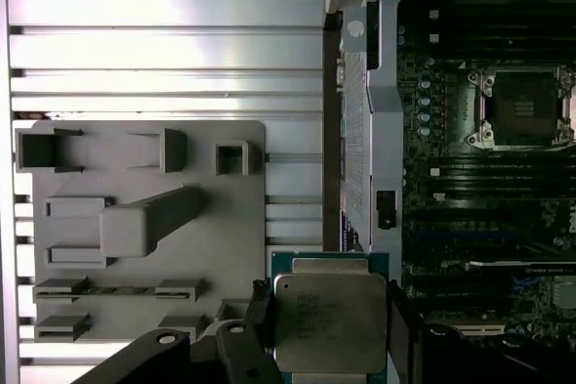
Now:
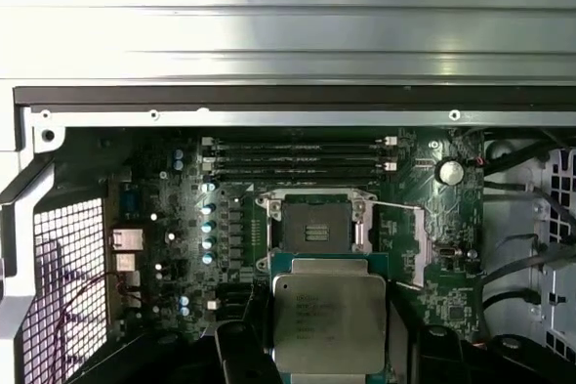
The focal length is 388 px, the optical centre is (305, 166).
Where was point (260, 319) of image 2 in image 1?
on the gripper
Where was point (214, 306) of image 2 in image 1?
[437, 172]
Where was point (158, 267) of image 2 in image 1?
hidden
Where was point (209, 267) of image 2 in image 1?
[421, 141]
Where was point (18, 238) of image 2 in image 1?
[381, 33]
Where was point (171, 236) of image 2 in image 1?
hidden
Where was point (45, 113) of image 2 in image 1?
out of view
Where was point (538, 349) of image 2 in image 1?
on the gripper
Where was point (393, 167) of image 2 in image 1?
out of view
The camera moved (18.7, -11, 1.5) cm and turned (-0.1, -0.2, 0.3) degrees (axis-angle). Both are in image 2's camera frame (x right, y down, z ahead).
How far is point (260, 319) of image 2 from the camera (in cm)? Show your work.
In image 1: it moves with the camera, so can't triangulate
Depth ≈ 13.0 cm
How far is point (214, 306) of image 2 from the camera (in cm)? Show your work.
In image 1: (437, 172)
Lens distortion: small
Without the rotation = (437, 172) rotated by (0.1, 0.2, -0.3) degrees = (439, 171)
Disparity in x = 439 - 214 = 225 px
Pixels from centre = 439 - 305 = 134 px
Depth = (focal length * move right - pixels from centre * move ahead) / disparity = (388 * 18.7 - 134 * 1.5) / 225 = (7255.6 - 201) / 225 = 7054.6 / 225 = 31.4 cm
